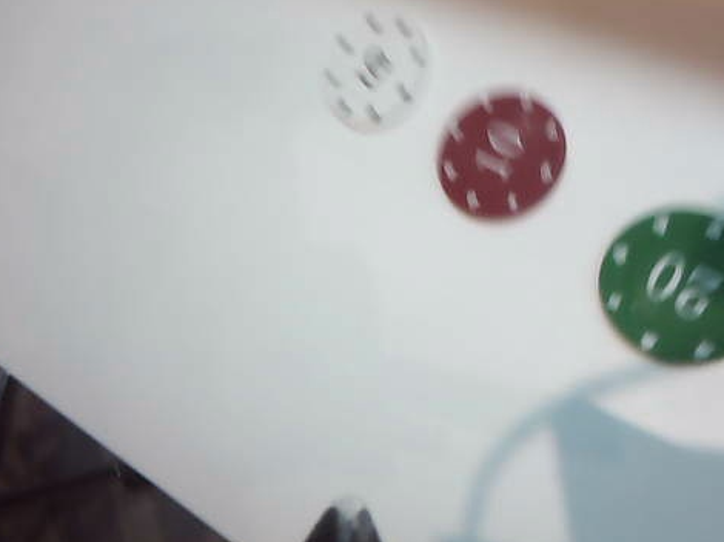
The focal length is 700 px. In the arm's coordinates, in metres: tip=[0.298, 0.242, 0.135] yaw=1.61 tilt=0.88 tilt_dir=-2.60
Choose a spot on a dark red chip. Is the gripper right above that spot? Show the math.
Dark red chip: pixel (501, 162)
Going straight down, the gripper lands at: (579, 450)
Gap right in the image: about -0.020 m
Gap up in the image: about 0.080 m
Image right, in the arm's axes = (cos(yaw), sin(yaw)) = (cos(1.61), sin(1.61)) = (-0.039, 0.999)
Image up, in the arm's axes = (-sin(yaw), cos(yaw)) = (-0.999, -0.039)
Move = gap right * image right + gap up * image up = -0.020 * (-0.039, 0.999) + 0.080 * (-0.999, -0.039) = (-0.079, -0.023) m
New position = tip + move = (0.298, 0.242) + (-0.079, -0.023) = (0.219, 0.219) m
Length of the move = sqrt((-0.079)^2 + (-0.023)^2) = 0.082 m
Lined up (within 0.02 m)? 0.082 >= 0.02, so no
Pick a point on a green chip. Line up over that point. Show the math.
Green chip: pixel (683, 274)
Going straight down, the gripper lands at: (579, 450)
Gap right in the image: about 0.028 m
Gap up in the image: about 0.044 m
Image right, in the arm's axes = (cos(yaw), sin(yaw)) = (cos(1.61), sin(1.61)) = (-0.039, 0.999)
Image up, in the arm's axes = (-sin(yaw), cos(yaw)) = (-0.999, -0.039)
Move = gap right * image right + gap up * image up = 0.028 * (-0.039, 0.999) + 0.044 * (-0.999, -0.039) = (-0.045, 0.026) m
New position = tip + move = (0.298, 0.242) + (-0.045, 0.026) = (0.253, 0.268) m
Length of the move = sqrt((-0.045)^2 + 0.026^2) = 0.052 m
Lined up before the move (within 0.02 m)? 0.052 >= 0.02, so no
